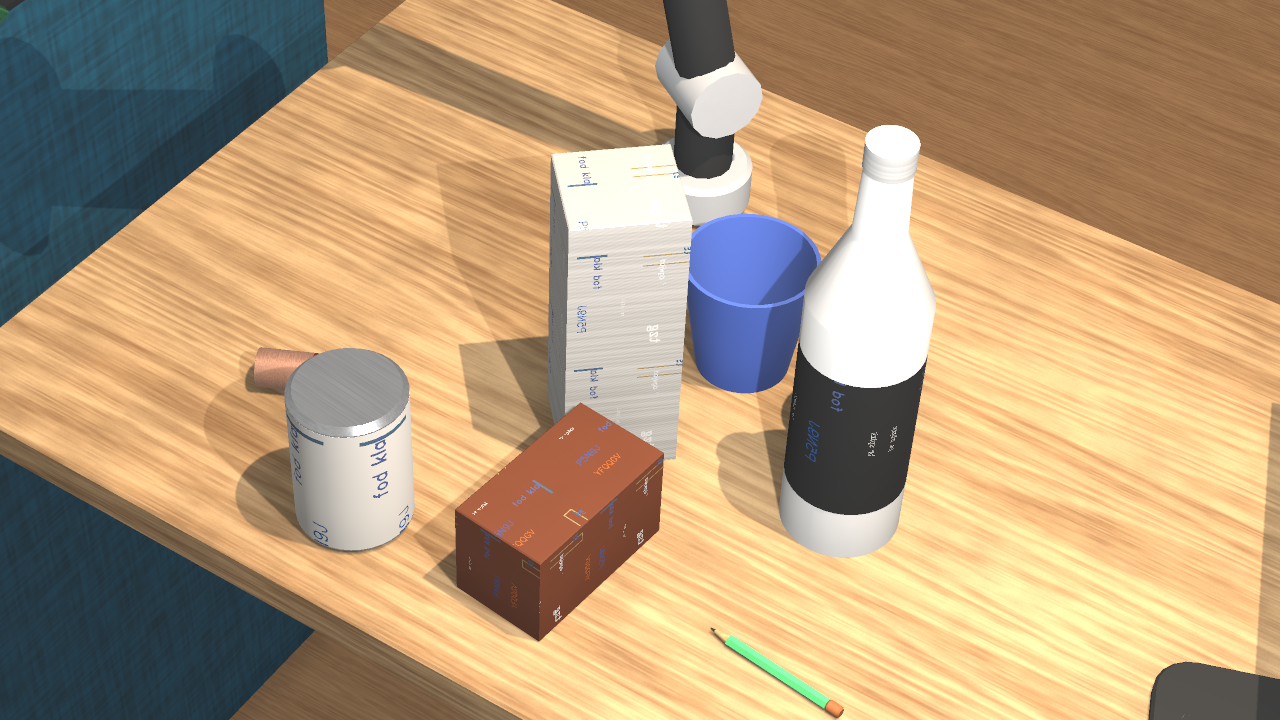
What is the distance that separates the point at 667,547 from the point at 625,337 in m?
0.136

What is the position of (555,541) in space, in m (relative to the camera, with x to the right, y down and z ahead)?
(-0.049, 0.105, 1.366)

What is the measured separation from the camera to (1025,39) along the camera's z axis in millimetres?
3326

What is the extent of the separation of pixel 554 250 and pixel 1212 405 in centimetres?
46.3

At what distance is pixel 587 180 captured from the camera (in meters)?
1.391

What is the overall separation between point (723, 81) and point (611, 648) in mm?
412

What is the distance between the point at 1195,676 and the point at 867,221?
0.345 metres

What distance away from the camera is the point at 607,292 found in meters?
1.399

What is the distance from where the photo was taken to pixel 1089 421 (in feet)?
5.093

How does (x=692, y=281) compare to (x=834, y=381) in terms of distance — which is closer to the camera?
(x=834, y=381)

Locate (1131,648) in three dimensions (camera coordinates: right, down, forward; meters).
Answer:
(0.296, 0.174, 1.417)

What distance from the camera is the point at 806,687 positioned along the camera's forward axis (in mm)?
1379

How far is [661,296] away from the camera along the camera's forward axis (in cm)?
141.0

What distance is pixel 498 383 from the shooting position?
5.108 feet

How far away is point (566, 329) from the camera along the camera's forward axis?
1.416 m

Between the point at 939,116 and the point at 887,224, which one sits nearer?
the point at 887,224

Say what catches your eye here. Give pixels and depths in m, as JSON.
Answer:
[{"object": "can", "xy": [350, 448], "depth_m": 1.380}, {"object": "cup", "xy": [748, 276], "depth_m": 1.575}]

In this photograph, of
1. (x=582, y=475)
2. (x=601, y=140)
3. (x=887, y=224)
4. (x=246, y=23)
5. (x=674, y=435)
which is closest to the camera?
(x=887, y=224)
